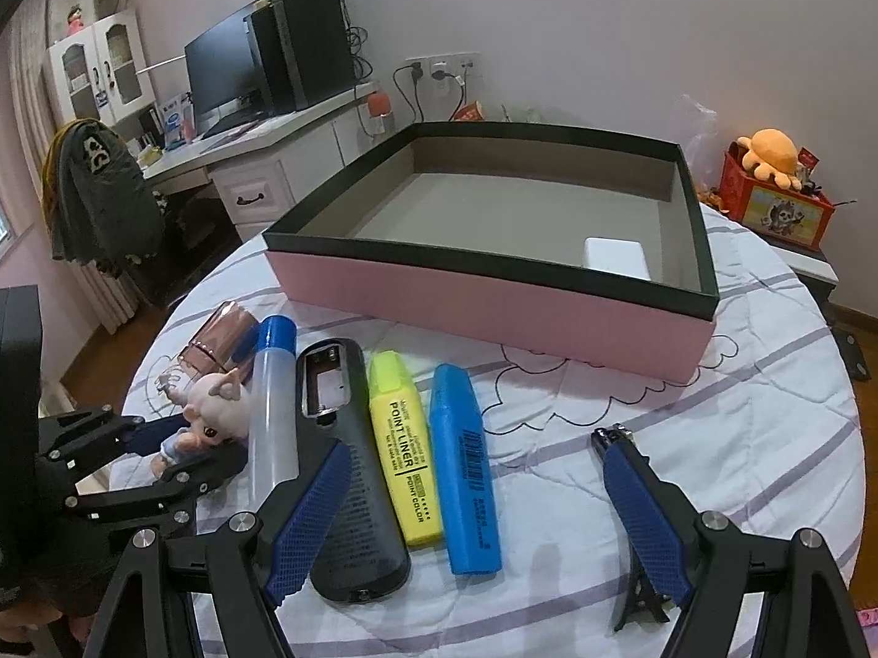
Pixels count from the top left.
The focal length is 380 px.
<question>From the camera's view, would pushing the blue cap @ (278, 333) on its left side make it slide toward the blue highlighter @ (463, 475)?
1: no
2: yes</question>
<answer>2</answer>
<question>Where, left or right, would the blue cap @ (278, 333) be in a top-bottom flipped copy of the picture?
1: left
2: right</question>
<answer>1</answer>
